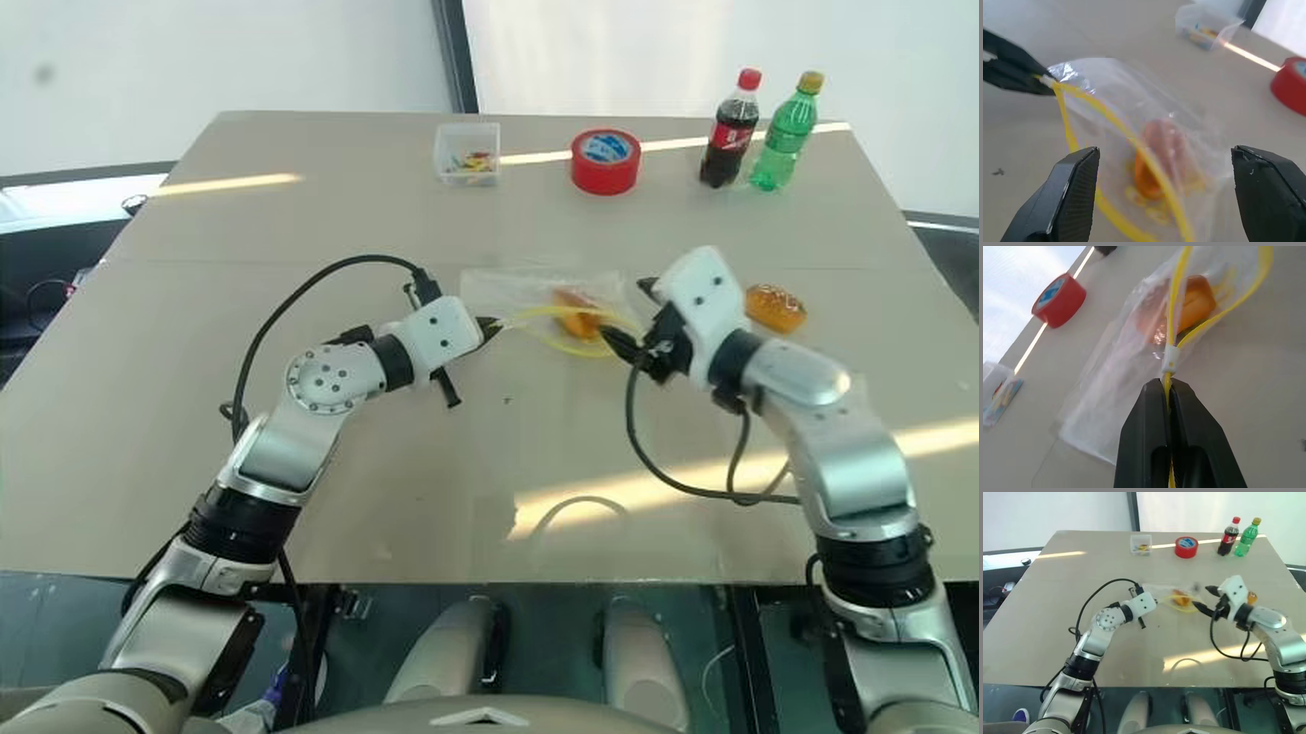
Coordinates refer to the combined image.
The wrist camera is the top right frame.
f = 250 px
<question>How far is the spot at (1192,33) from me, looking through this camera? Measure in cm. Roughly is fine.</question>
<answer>49 cm.</answer>
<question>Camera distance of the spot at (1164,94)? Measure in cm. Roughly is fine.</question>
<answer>33 cm.</answer>
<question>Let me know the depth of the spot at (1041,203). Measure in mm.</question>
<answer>62 mm.</answer>
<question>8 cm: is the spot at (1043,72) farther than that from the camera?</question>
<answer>Yes.</answer>
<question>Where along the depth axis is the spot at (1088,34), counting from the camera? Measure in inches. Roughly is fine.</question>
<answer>16 in.</answer>
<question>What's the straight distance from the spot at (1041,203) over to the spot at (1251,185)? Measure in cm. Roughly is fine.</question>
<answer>6 cm.</answer>
